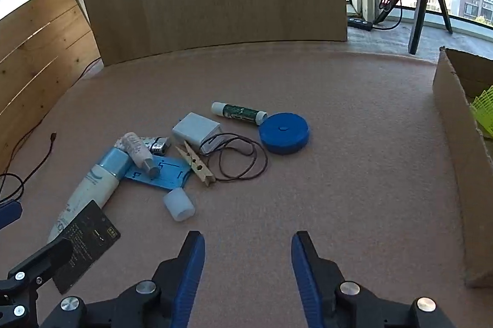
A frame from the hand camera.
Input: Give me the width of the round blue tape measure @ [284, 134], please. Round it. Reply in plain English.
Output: Just about 5cm.
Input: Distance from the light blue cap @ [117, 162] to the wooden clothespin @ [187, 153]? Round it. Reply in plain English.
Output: 8cm
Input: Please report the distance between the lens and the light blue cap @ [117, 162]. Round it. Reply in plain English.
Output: 26cm or so.
